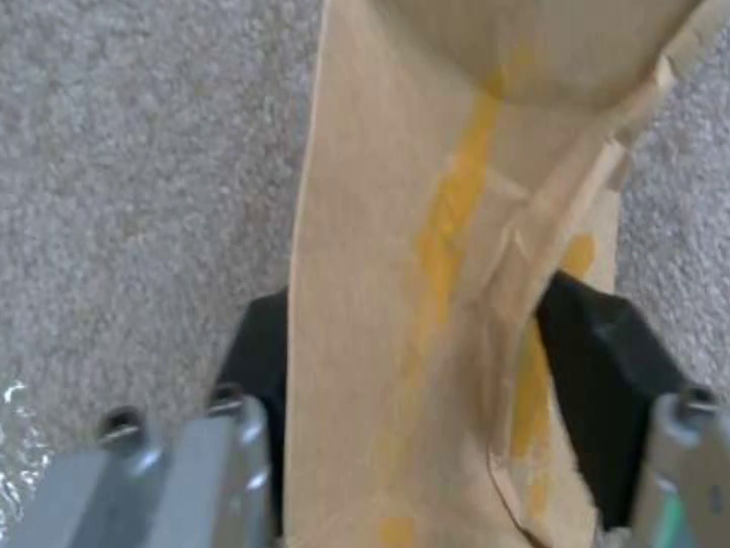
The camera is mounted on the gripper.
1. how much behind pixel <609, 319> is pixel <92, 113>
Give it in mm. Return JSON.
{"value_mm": 50}
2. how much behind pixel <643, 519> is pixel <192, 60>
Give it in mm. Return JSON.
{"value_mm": 68}
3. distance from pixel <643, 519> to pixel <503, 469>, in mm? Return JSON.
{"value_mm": 62}
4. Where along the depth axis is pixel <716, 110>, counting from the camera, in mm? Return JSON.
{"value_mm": 164}
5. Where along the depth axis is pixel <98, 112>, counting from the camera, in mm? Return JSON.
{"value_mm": 150}
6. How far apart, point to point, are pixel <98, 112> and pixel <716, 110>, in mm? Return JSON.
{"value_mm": 199}
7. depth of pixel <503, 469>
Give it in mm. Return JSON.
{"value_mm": 145}
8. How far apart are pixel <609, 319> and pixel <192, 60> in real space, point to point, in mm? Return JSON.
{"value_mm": 127}
